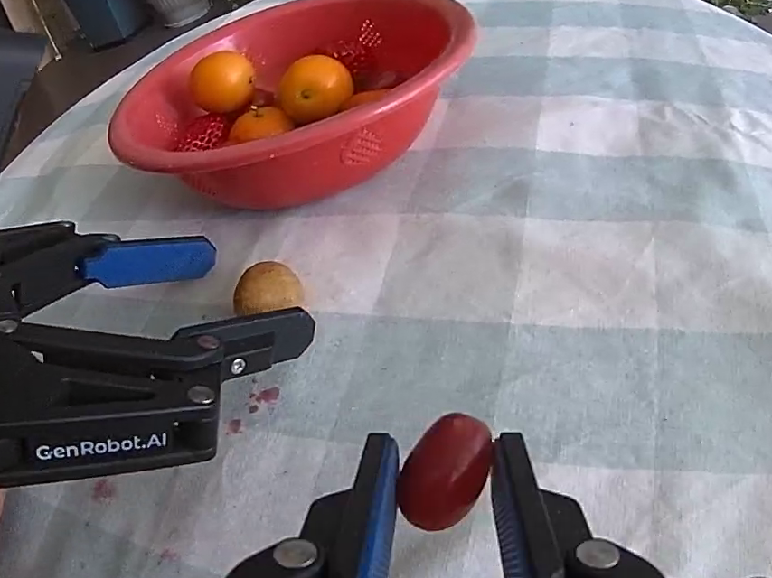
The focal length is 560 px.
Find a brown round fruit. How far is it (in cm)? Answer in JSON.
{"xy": [266, 288], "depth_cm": 19.9}
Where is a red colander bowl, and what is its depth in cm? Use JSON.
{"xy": [411, 35], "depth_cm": 29.4}
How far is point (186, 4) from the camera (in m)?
1.90
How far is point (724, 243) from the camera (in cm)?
20.6
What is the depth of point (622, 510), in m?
0.15
